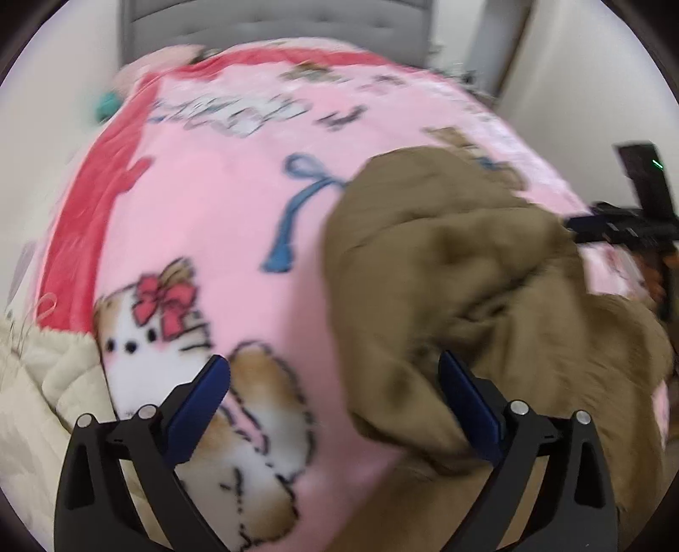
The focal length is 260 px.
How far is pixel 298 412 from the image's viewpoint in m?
0.167

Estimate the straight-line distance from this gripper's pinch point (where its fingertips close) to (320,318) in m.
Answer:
0.076

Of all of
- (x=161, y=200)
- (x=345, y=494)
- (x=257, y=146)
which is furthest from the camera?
(x=257, y=146)

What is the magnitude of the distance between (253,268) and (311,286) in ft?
0.174

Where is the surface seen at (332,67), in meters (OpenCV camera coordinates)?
(-0.015, -0.681, 0.606)

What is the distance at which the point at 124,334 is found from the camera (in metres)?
0.161

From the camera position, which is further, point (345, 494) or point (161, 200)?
point (161, 200)

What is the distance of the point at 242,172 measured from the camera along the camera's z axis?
287 mm

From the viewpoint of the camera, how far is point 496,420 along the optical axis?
2.42 inches

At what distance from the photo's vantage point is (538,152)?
1645 mm

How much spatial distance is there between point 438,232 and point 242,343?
0.519 ft

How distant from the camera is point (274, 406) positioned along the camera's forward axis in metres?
0.167

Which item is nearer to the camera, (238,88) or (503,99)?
(238,88)

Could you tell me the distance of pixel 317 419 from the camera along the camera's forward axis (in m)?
0.167

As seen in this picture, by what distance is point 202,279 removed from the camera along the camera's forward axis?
0.207 metres

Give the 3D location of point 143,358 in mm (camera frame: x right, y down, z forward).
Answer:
(-153, 57, 159)

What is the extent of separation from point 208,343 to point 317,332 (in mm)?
86

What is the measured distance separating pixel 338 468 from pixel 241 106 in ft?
1.886

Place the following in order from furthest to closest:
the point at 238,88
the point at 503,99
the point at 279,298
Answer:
the point at 503,99
the point at 238,88
the point at 279,298

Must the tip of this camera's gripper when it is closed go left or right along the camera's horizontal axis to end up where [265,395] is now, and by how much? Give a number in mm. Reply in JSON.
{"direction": "left", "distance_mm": 51}

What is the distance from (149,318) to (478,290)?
252 mm

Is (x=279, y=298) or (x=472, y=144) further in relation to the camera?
(x=472, y=144)

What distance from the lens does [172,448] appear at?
57mm

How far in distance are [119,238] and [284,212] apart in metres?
0.195

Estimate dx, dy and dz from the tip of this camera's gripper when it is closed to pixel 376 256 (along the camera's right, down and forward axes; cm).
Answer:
(2.2, -5.1, 1.2)

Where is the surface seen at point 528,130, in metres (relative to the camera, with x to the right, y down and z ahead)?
(1.800, -1.450, 1.620)

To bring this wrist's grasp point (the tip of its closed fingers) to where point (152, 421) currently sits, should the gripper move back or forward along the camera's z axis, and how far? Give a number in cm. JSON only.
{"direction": "back", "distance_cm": 7.2}
